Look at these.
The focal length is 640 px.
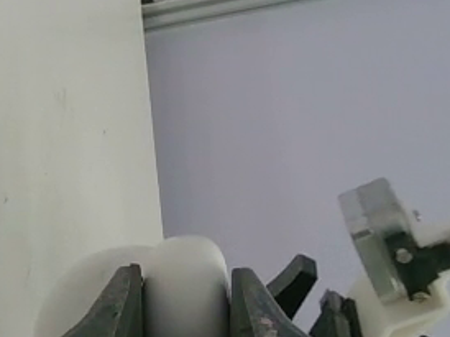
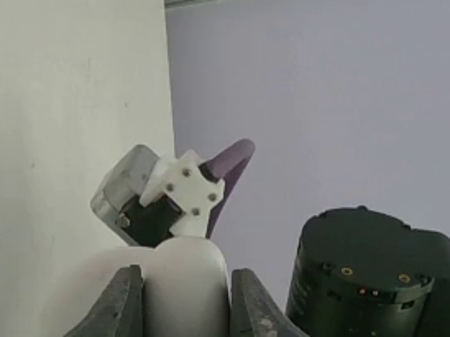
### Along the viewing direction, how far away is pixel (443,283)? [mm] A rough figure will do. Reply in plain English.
The distance between the lens and pixel (443,283) is 246 mm.

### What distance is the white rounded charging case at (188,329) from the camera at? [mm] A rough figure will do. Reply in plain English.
The range from the camera to the white rounded charging case at (188,329) is 137 mm.

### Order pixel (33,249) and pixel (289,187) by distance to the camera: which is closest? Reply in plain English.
Of pixel (33,249) and pixel (289,187), the camera is closer to pixel (33,249).

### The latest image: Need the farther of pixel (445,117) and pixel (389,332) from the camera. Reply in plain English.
Of pixel (445,117) and pixel (389,332), the more distant from the viewpoint is pixel (445,117).

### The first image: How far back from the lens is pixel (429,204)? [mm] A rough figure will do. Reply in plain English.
The distance between the lens and pixel (429,204) is 805 mm.

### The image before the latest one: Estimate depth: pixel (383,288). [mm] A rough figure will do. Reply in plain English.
In camera coordinates, pixel (383,288) has a depth of 250 mm.

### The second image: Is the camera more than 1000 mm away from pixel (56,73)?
no

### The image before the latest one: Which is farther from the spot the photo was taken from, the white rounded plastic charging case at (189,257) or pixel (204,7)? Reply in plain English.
From the camera's viewpoint, the farther of the white rounded plastic charging case at (189,257) and pixel (204,7) is pixel (204,7).

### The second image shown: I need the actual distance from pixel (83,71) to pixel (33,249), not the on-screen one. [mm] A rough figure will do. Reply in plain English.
The Euclidean distance from pixel (83,71) to pixel (33,249) measures 184 mm.

